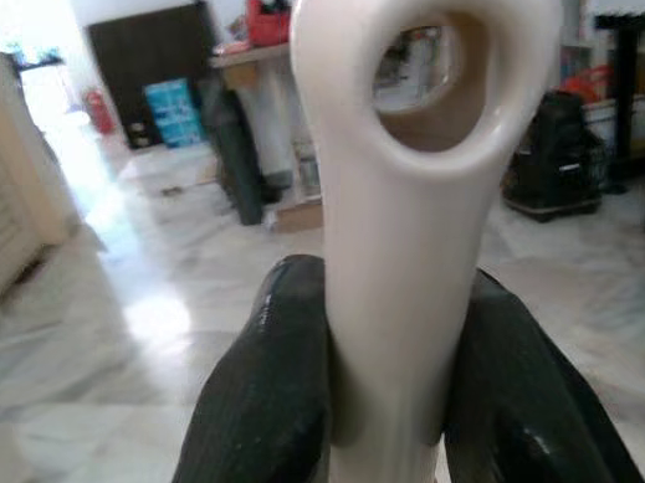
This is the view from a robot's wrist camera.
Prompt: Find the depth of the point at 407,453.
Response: Around 7.9 cm.

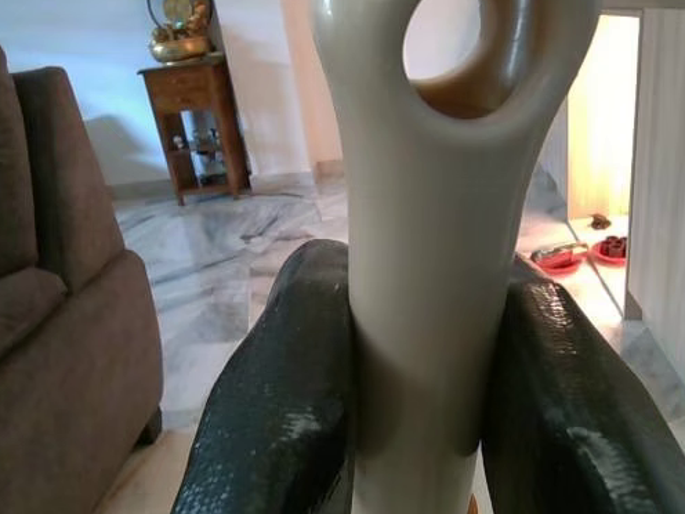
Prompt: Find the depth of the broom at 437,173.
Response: Around 5.8 cm.

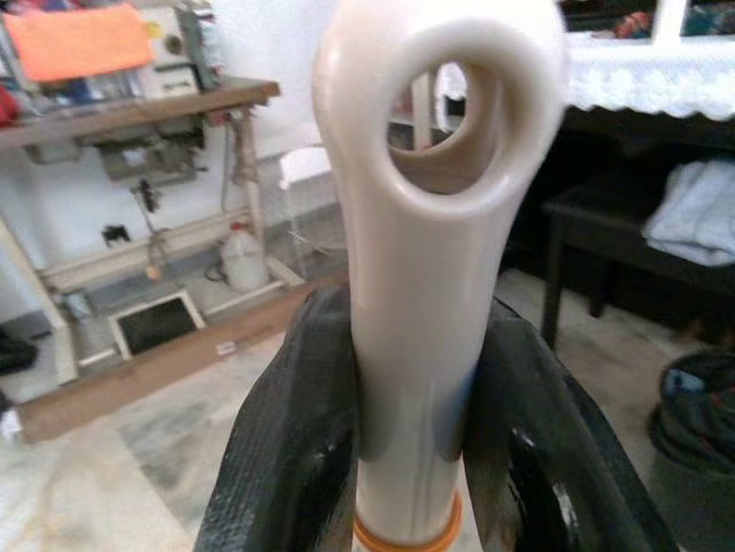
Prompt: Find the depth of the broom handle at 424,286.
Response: Around 6.1 cm.

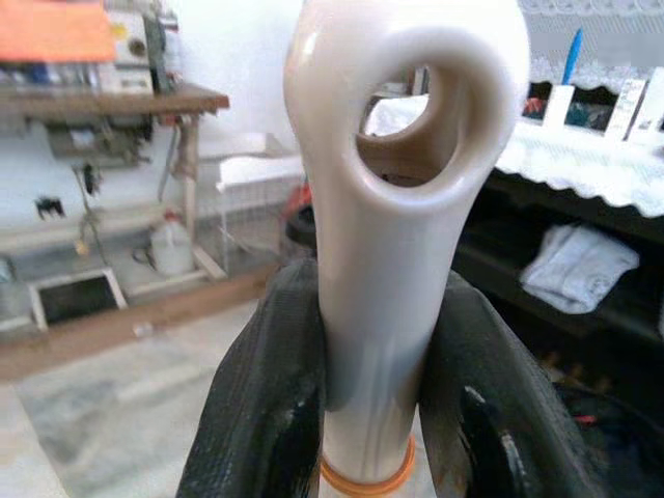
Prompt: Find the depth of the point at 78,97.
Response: Around 108.4 cm.

